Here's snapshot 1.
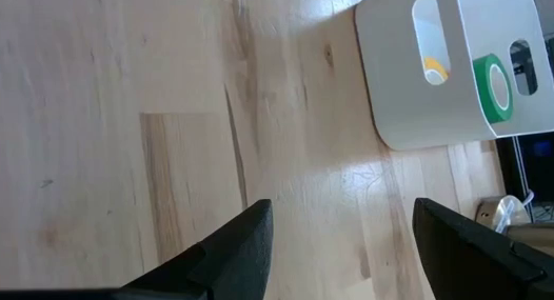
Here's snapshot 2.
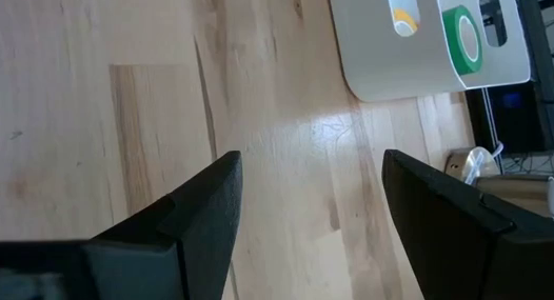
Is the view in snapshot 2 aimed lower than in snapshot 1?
yes
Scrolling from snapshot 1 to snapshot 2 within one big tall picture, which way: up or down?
down
